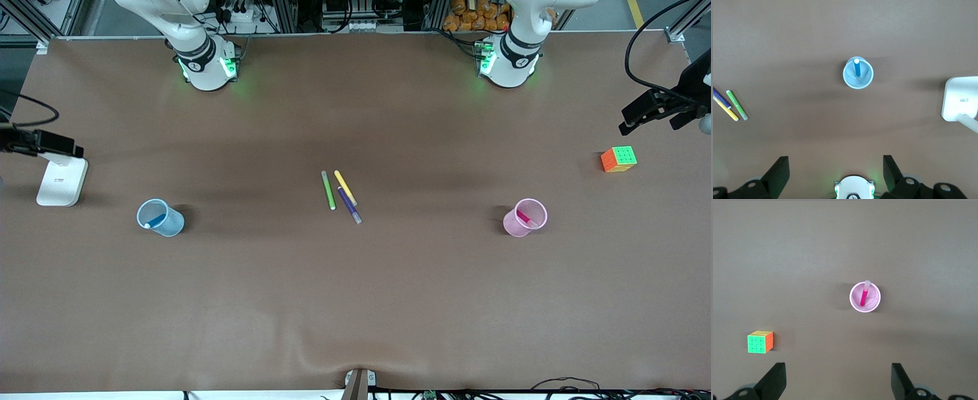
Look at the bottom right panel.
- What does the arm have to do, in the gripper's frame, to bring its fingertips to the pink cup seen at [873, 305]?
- 81 millimetres to the right, 31 millimetres up and 399 millimetres forward.
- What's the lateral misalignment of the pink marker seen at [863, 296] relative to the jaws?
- From here, 50 millimetres to the right.
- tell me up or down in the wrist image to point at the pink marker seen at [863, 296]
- Up from the camera's view.
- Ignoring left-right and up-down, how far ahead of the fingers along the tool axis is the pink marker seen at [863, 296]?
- Estimated 403 millimetres.
